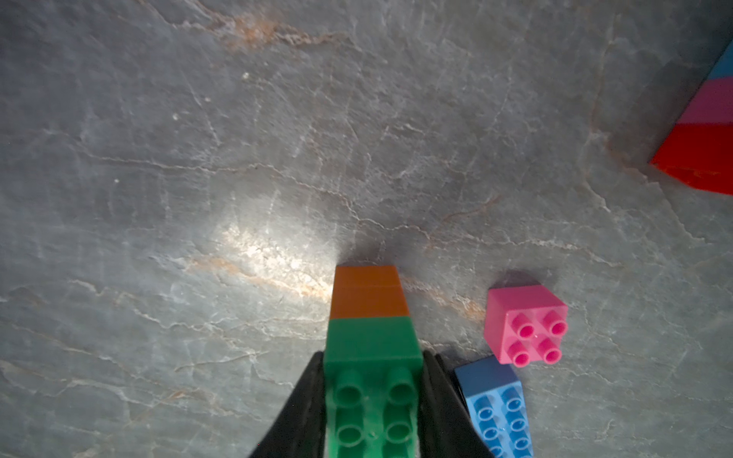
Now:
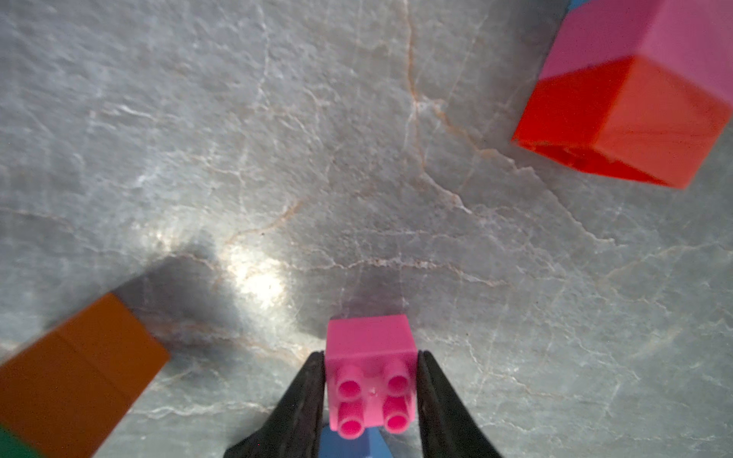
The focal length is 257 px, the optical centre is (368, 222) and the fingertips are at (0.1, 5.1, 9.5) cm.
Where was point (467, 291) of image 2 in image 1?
[593, 268]
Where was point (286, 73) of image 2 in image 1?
[515, 109]
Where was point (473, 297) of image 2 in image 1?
[596, 273]
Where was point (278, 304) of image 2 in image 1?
[463, 267]
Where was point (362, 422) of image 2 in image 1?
[529, 356]
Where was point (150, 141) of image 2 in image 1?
[417, 148]
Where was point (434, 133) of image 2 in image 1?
[598, 154]
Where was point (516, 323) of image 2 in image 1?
[622, 296]
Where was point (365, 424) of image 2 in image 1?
[530, 357]
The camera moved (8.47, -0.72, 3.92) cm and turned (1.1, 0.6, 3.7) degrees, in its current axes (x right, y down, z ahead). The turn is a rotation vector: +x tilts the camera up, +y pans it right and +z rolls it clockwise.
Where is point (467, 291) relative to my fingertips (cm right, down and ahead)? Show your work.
In image 1: (593, 268)
Lens distortion: small
With the camera's turn undone = (593, 268) rotated by (-1.1, -0.6, -3.7) degrees = (592, 258)
Disparity in x = 592 - 467 = 125 px
Pixels from centre = 592 - 368 = 224 px
Depth = (focal length × move right - pixels from centre × move ahead) / disparity = (257 × 8.47 - 224 × 3.92) / 125 = (2176.79 - 878.08) / 125 = 1298.71 / 125 = 10.4 cm
Right of the camera ≈ 4.0 cm
Down from the camera ≈ 2.6 cm
From the fingertips = (right, down, depth) - fingertips = (4.0, 2.6, 10.4) - (0.1, 5.1, 9.5) = (3.9, -2.5, 0.9) cm
If I closed now, would that point be between the fingertips? no
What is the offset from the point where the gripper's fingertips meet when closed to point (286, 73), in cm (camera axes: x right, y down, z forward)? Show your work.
In image 1: (515, 109)
Lens distortion: small
With the camera's turn undone = (515, 109) rotated by (-1.1, -0.6, -3.7) degrees = (503, 106)
Disparity in x = 503 - 286 = 217 px
Pixels from centre = 503 - 368 = 135 px
Depth = (focal length × move right - pixels from centre × move ahead) / disparity = (257 × 8.47 - 135 × 3.92) / 217 = (2176.79 - 529.2) / 217 = 1647.59 / 217 = 7.6 cm
Right of the camera ≈ -2.4 cm
Down from the camera ≈ -4.1 cm
From the fingertips = (right, down, depth) - fingertips = (-2.4, -4.1, 7.6) - (0.1, 5.1, 9.5) = (-2.5, -9.2, -1.9) cm
If I closed now, would that point be between the fingertips? no
